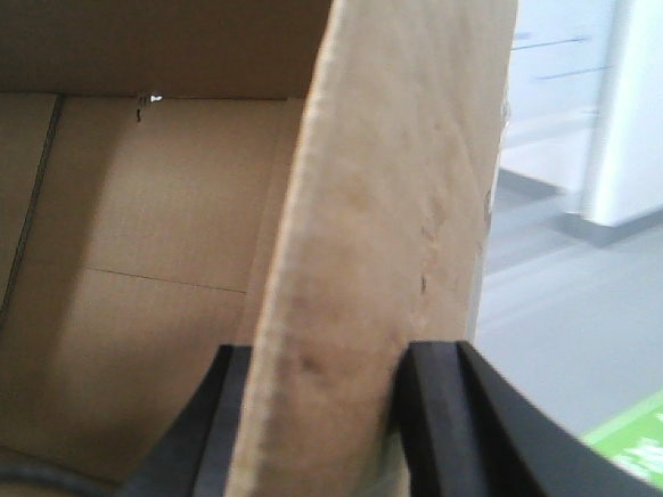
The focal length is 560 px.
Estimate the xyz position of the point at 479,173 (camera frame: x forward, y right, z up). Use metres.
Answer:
(0.185, 0.049, 0.025)

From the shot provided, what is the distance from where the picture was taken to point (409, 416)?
0.099 meters

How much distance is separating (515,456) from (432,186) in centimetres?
6.8

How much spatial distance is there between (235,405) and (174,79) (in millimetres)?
313

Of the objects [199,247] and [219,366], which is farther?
[199,247]

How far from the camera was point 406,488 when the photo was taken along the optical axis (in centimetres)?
13.6

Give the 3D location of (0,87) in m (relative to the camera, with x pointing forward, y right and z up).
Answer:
(0.429, -0.249, 0.122)

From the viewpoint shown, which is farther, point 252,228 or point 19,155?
point 19,155

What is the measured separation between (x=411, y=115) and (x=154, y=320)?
29.9cm

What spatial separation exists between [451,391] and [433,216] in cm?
4.9

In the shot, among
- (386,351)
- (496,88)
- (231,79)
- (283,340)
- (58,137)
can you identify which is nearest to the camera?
(283,340)

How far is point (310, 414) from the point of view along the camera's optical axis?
7.8 cm

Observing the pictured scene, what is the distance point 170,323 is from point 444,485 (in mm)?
309

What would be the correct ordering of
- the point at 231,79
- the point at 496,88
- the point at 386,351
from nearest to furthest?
the point at 386,351 → the point at 496,88 → the point at 231,79

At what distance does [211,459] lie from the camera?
8.1 centimetres

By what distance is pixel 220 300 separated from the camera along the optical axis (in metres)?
0.356

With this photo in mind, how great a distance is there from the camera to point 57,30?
12.65 inches

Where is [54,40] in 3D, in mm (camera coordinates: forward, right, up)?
(334, -163, 123)

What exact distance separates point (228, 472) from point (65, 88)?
405 mm

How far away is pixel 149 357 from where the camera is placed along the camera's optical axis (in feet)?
1.194

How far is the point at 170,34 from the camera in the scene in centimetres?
30.6

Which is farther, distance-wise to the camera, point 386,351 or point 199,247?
point 199,247

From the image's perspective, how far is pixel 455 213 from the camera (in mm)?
156
